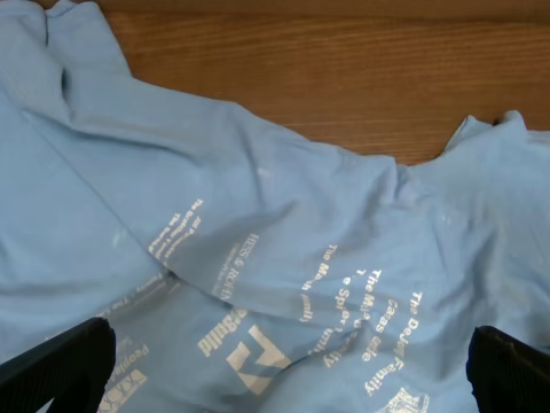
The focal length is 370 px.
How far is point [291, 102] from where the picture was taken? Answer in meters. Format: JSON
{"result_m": 0.346}
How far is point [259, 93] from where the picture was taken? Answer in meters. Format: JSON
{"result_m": 0.345}
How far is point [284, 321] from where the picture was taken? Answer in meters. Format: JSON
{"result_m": 0.294}
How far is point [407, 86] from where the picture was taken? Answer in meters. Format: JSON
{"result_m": 0.362}
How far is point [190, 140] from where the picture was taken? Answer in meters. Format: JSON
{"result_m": 0.328}
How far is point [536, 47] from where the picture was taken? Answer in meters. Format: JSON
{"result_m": 0.388}
